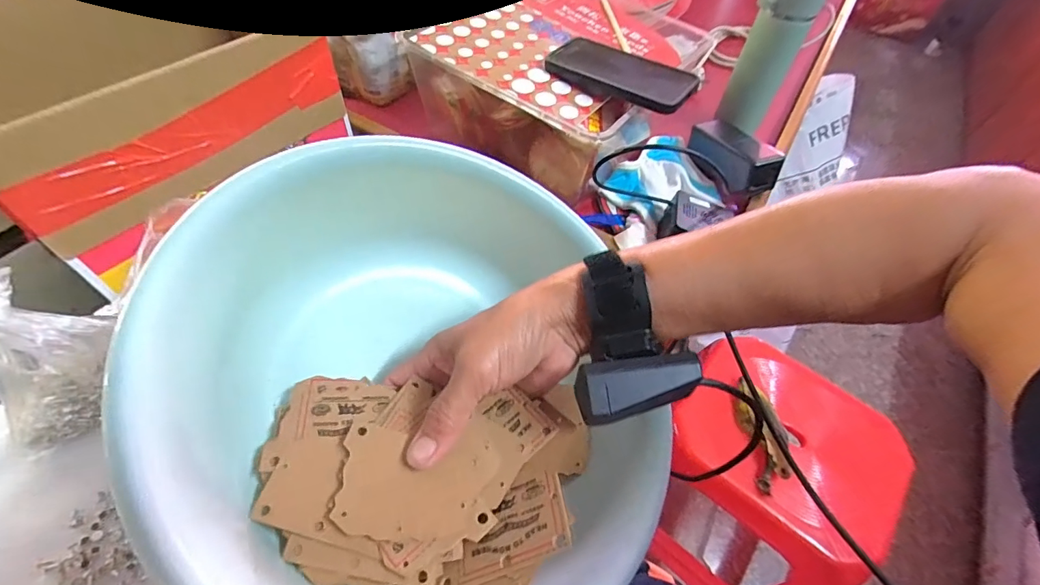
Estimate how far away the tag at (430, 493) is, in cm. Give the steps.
Opposite edges: (342, 475), (526, 460)
True span across the line of sight ≈ 10.4 cm
Apparent span = √((526 - 342)² + (475 - 460)²) = 185 px
Focal length ≈ 460 px
Depth = focal length × true span / apparent span = 460 × 10.4 / 185 = 25.9 cm
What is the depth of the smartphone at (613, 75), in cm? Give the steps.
Opposite edges: (549, 54), (687, 99)
True span across the line of sight ≈ 16.7 cm
Apparent span = √((687 - 549)² + (99 - 54)²) = 145 px
Depth = focal length × true span / apparent span = 460 × 16.7 / 145 = 53.0 cm
